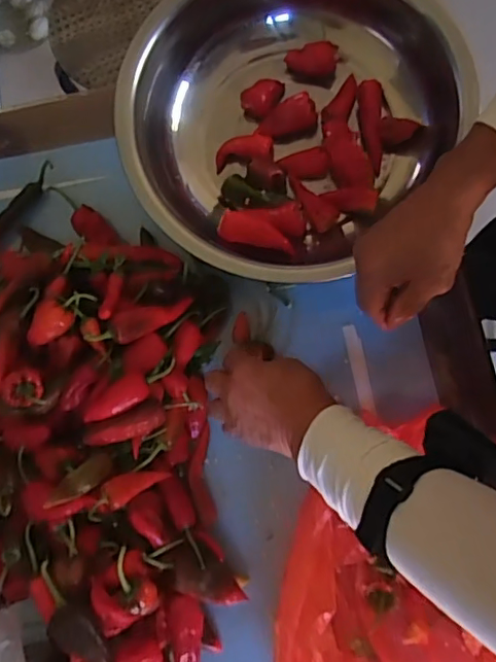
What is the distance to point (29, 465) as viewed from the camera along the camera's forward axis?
22.73 inches

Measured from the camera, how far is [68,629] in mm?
545

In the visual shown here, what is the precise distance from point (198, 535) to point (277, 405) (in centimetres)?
17.0

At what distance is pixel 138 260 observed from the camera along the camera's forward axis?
61.0 centimetres

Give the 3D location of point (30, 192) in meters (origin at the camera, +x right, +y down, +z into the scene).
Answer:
(-0.249, -0.163, 0.656)

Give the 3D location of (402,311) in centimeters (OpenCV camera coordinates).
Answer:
(12.7, -1.8, 46.6)

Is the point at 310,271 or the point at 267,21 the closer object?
the point at 310,271

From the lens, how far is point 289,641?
532mm

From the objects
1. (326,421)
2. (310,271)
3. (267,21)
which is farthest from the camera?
(267,21)

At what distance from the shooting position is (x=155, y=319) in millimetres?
579

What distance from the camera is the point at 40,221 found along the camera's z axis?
0.668 m

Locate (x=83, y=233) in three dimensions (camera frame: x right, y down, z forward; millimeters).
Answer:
(-178, -110, 628)

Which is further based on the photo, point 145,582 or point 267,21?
point 267,21

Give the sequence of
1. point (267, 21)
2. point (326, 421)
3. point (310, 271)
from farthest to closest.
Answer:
point (267, 21) > point (310, 271) > point (326, 421)

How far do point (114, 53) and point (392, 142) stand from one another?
595 millimetres

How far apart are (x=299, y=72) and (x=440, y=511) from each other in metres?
0.504

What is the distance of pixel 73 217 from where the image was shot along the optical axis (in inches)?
25.05

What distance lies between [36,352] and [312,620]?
13.90 inches

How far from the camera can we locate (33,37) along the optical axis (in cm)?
144.8

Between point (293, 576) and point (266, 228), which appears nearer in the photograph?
point (293, 576)

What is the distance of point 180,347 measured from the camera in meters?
0.596

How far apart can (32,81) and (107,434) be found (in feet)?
4.381

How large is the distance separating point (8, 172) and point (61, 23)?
18.85 inches
